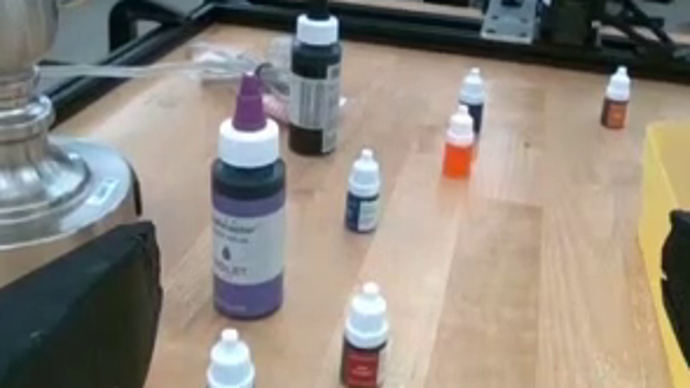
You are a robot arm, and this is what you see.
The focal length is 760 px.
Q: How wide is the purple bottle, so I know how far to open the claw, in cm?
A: 3.3 centimetres
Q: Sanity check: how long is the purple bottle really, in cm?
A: 11.7 centimetres
